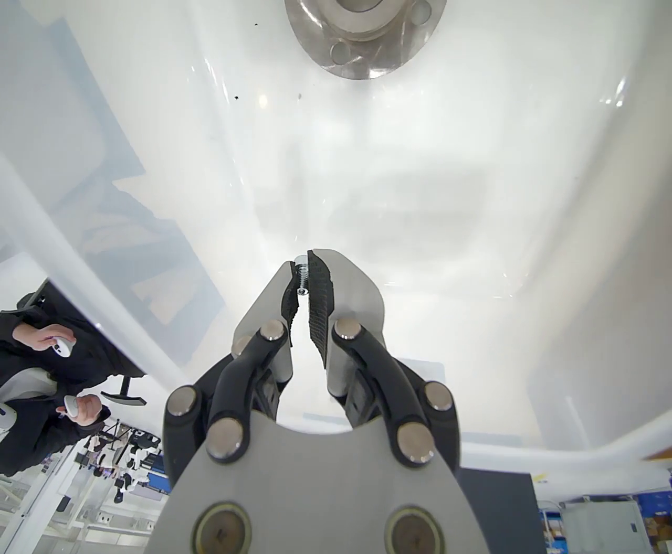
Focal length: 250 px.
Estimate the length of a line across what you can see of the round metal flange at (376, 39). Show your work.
Actual size ~ 4.7 cm
Edges: (297, 39), (428, 39)
Size in the image = 428 - 297 = 131 px
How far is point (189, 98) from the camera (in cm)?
11.8
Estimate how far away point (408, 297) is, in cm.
18.2
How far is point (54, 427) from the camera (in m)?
0.780
